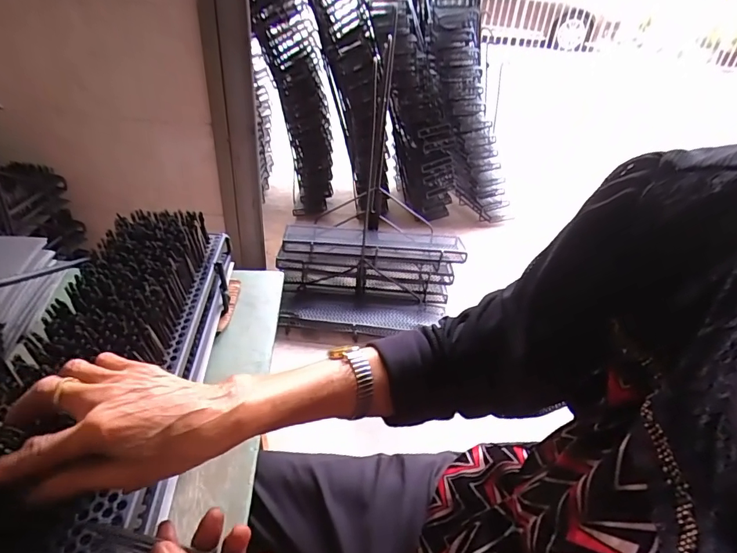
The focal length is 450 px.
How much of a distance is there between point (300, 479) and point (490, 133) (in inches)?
78.71

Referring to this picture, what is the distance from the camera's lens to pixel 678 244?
22.3 centimetres

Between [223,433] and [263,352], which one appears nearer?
[223,433]

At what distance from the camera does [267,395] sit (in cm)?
34.7

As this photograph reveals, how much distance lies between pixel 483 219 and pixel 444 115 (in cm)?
57.4

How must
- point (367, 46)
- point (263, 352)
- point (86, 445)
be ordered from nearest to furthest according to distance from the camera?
point (86, 445) → point (263, 352) → point (367, 46)

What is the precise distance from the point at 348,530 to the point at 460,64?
1.953 meters

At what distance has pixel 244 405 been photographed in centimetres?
32.8

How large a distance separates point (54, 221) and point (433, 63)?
1688mm

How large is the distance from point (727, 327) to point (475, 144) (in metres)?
2.098

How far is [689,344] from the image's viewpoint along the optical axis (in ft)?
0.693

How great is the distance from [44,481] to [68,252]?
4.388 ft

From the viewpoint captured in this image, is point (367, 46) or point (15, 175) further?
point (367, 46)

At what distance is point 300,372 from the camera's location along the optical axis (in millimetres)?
380

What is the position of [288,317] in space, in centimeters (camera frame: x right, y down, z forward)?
(-26.4, 13.6, 148.1)

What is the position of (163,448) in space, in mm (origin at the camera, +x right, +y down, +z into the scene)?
(-137, 114, 298)

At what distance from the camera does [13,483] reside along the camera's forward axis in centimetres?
29.3

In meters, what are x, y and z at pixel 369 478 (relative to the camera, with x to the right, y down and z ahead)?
(0.002, 0.236, 0.522)

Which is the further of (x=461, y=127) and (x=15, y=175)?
(x=461, y=127)

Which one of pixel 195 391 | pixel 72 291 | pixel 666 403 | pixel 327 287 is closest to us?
pixel 666 403

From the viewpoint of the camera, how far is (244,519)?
44.1 cm

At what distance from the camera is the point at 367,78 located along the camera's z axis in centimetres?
220.1

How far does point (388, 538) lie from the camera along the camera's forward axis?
1.456ft
